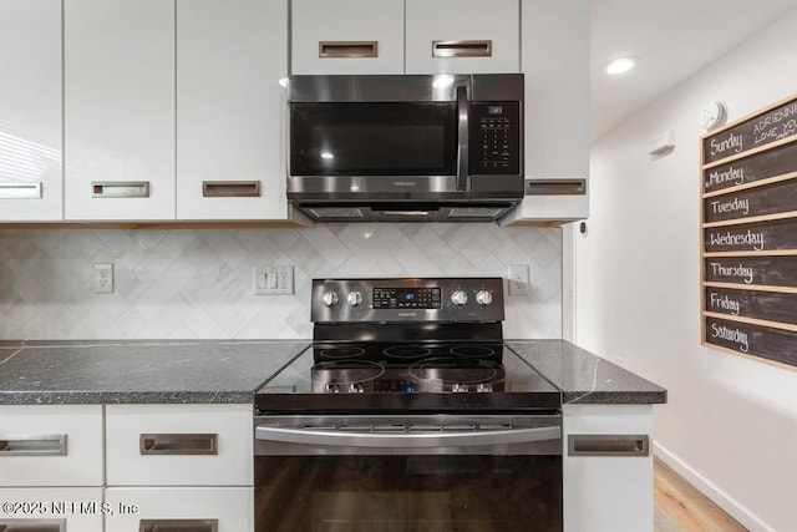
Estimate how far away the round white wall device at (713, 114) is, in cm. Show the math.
Opposite edges: (713, 102), (713, 130)
Actual size ≈ 15.0 cm
Apparent size = 130 - 102 = 28 px
Focal length ≈ 410 px
Distance from the camera = focal length · actual size / apparent size = 410 · 15.0 / 28 = 219.6 cm
